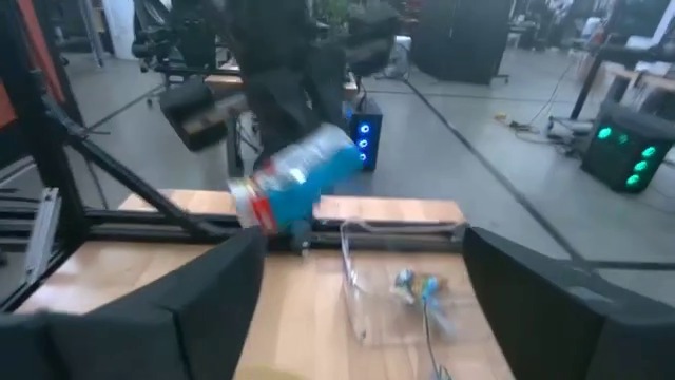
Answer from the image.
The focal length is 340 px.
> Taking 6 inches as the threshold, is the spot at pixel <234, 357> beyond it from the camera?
no
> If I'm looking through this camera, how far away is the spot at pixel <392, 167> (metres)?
2.958 metres
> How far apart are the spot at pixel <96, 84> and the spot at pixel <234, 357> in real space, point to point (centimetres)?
520.2 centimetres
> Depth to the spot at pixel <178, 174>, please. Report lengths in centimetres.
253.0 centimetres
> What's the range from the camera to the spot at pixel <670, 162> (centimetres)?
271.4 centimetres
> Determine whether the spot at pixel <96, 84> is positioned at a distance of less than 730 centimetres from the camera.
yes
